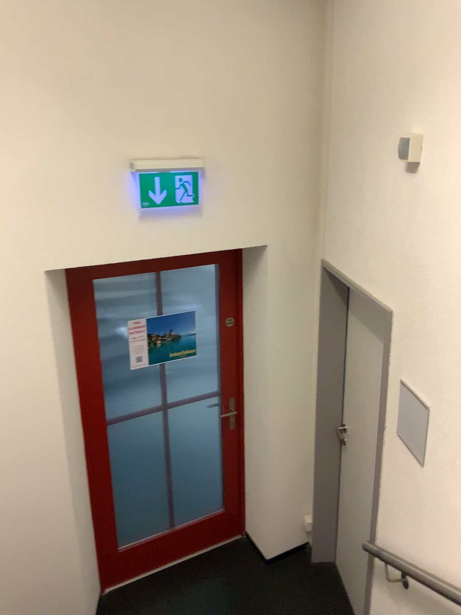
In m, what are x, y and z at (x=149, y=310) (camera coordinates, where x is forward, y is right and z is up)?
(2.94, -0.47, -0.05)

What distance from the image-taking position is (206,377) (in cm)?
320

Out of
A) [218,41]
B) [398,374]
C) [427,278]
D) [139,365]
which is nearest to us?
[427,278]

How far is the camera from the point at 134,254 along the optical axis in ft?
7.87

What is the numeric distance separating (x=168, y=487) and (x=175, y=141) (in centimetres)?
213

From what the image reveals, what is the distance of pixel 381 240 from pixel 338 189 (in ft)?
1.99

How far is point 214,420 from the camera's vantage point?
10.8ft

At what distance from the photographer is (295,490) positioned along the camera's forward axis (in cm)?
328

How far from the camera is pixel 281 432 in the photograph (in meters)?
3.10

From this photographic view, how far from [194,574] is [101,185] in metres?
2.51

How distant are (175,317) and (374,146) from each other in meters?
1.52

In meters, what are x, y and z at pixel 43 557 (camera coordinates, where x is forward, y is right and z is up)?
(2.56, -0.94, -1.29)

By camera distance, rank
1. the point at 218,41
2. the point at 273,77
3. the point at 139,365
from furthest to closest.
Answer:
the point at 139,365
the point at 273,77
the point at 218,41

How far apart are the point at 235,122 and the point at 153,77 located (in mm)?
451

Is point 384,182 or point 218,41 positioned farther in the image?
point 218,41

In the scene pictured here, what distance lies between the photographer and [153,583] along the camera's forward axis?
10.4ft

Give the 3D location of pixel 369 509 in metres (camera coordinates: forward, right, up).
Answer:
(2.22, 0.61, -0.91)

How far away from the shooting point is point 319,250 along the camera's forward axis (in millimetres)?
2836

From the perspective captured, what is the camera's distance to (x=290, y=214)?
109 inches

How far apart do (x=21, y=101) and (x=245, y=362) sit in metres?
1.82

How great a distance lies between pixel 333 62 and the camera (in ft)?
8.12

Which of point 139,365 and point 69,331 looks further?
point 139,365

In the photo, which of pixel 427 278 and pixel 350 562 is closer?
pixel 427 278
